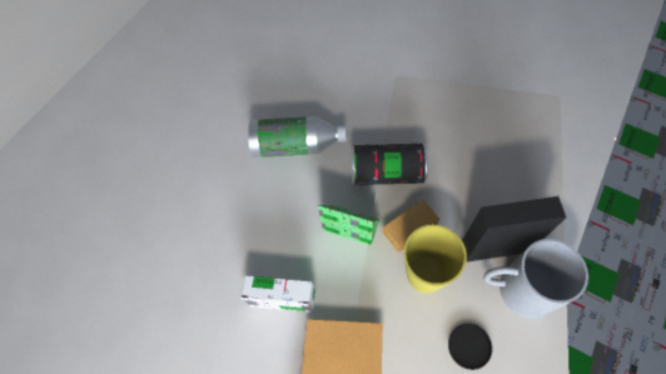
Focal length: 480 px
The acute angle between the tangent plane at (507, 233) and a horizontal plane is 90 degrees.
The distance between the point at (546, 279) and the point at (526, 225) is 160 mm.
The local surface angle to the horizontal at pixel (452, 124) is 0 degrees.
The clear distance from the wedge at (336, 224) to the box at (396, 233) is 11 mm.
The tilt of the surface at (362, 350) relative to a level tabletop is 0 degrees.
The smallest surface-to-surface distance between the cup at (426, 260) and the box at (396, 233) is 18 mm.
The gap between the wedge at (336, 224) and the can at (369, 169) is 42 mm.
